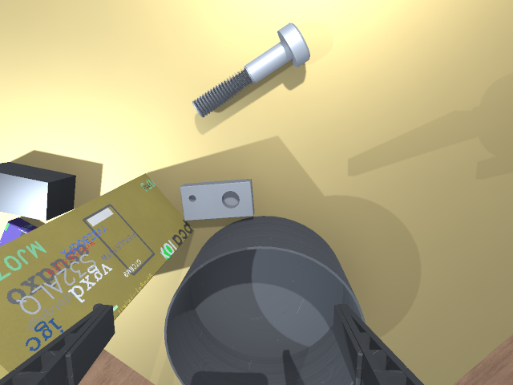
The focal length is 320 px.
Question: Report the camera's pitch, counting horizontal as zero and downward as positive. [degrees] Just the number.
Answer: 77

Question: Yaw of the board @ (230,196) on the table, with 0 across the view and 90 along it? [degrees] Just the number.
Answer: 5

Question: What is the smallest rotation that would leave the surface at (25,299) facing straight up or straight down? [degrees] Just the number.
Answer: 79

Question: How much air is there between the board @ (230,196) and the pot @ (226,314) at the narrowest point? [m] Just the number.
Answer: 0.005

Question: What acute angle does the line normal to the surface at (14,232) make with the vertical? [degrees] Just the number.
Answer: 0

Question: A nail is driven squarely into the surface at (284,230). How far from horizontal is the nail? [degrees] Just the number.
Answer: 0

